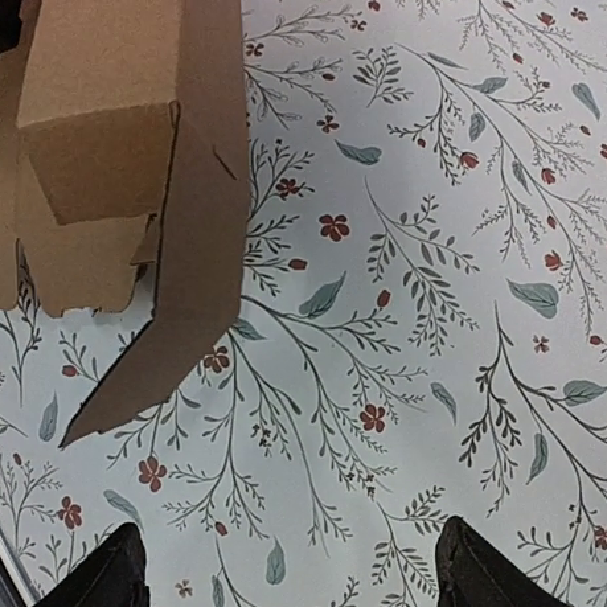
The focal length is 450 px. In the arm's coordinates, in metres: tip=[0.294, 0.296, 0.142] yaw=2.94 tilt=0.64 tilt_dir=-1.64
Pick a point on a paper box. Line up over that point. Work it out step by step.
Paper box: at (105, 131)
Spot straight below the gripper: (316, 468)
Error right in the image ≈ -0.046 m
Error up in the image ≈ 0.104 m
Image right, in the arm's axes = (cos(yaw), sin(yaw)) = (cos(2.94), sin(2.94)) = (-0.980, 0.200)
Image up, in the arm's axes = (-sin(yaw), cos(yaw)) = (-0.200, -0.980)
Move = error right × image right + error up × image up = -0.046 × (-0.980, 0.200) + 0.104 × (-0.200, -0.980) = (0.024, -0.111) m
Goal = tip + move = (0.294, 0.296) + (0.024, -0.111) = (0.318, 0.185) m
Length of the move = √(0.024² + (-0.111)²) = 0.114 m
Lined up already (within 0.02 m)? 0.114 ≥ 0.02, so no
